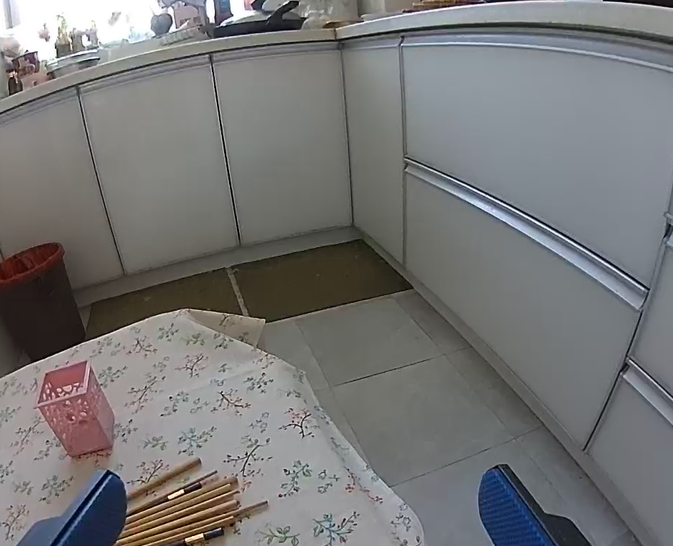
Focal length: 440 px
> I need to know: is the pink holder at [76, 407] nearer the camera than the surface at [310, 129] is? Write 1 for yes and 0 for no.
1
> 0.2 m — is the chopsticks at [180, 516] closer than that to the camera? Write 1 for yes and 0 for no.
0
> Would you say the surface at [173, 269] or the surface at [382, 319] is farther from the camera? Tell me briefly.
The surface at [173, 269], by depth.
> I'd like the distance from the camera to the surface at [167, 257]. Tell me briefly.
Depth: 1.382 m.
> how far is the pink holder at [76, 407] from the chopsticks at [180, 516] in real life
Tell me briefly.
Around 0.186 m.
> I'm trying to tell which is farther from the camera, the surface at [268, 74] or the surface at [351, 371]. Tell me briefly.
I think the surface at [268, 74].
> So how far is the surface at [185, 60] from the surface at [167, 257]? Tell me briefly.
I get 0.643 m.
> How far back from the lens is the surface at [185, 60]? Tell me briefly.
The camera is 1.136 m from the surface at [185, 60].
